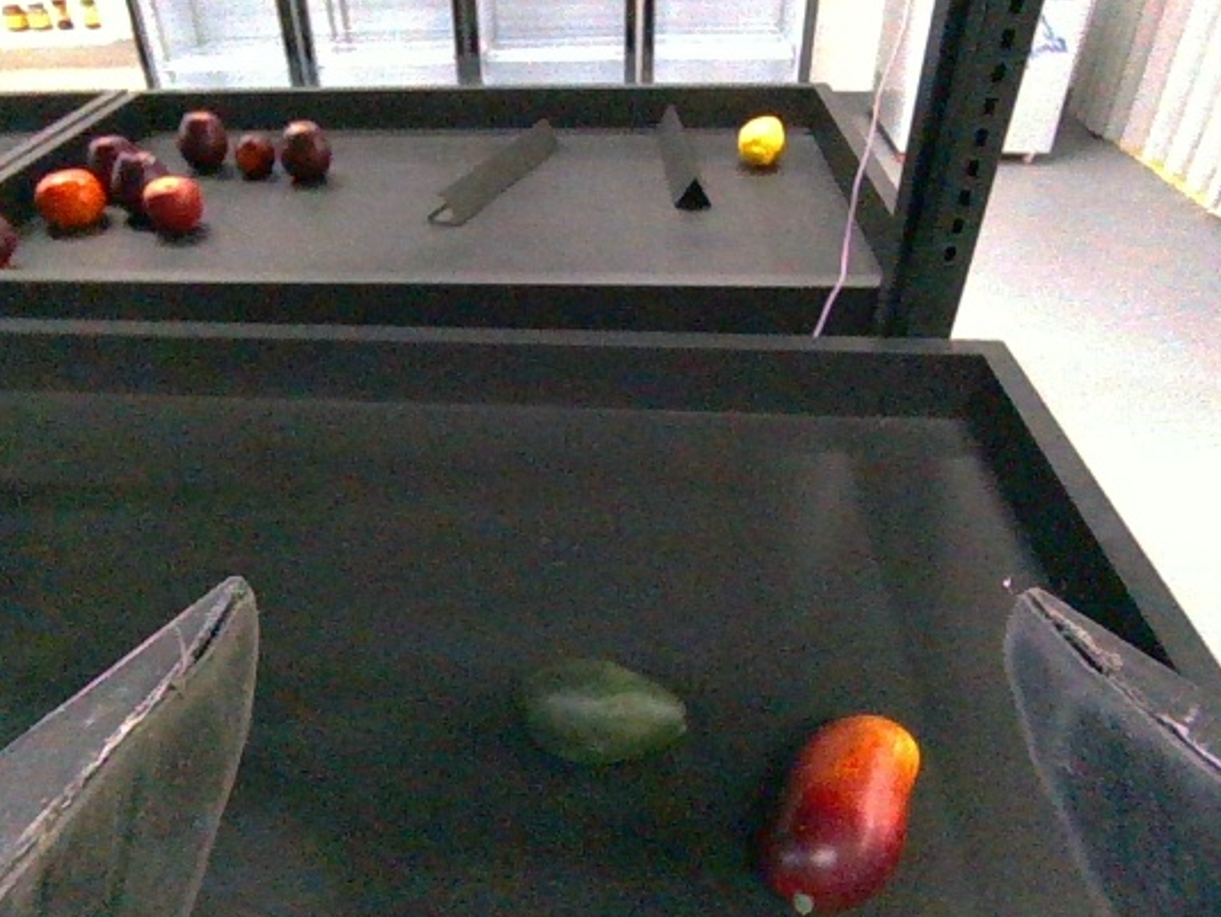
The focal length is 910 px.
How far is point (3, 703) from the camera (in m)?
0.560
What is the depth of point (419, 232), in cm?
118.5
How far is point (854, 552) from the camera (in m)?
0.689
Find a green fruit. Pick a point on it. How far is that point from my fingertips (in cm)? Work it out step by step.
Where the fingertips would meet: at (627, 618), depth ≈ 10.0 cm
Green fruit: at (593, 712), depth ≈ 51.6 cm
Forward = object depth - fingertip depth = 51.6 - 10.0 = 41.6 cm
Right of the fingertips ≈ 1.3 cm
Down from the fingertips ≈ 14.7 cm
Straight-line distance = √(forward² + right² + down²) = √(41.6² + 1.3² + 14.7²) = 44.1 cm
